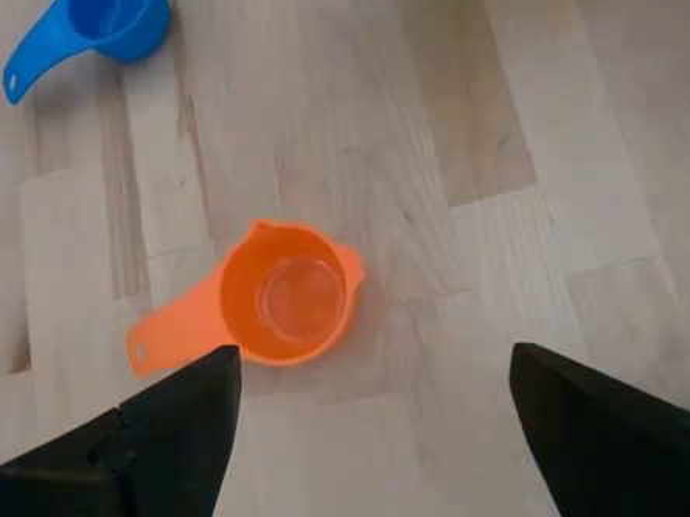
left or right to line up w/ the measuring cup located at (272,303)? Left, as far as I can tell.
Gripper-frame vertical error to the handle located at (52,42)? For the arm to point straight at the handle located at (52,42), its up/down shift in the end effector's frame is 8.5 cm up.
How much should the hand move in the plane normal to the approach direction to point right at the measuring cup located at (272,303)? It's 4.2 cm to the left and 6.0 cm down.
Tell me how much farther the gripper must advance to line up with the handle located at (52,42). About 25.8 cm.
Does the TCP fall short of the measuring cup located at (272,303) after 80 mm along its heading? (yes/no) yes
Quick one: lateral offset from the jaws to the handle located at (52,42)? Best guess: 18.8 cm to the left.
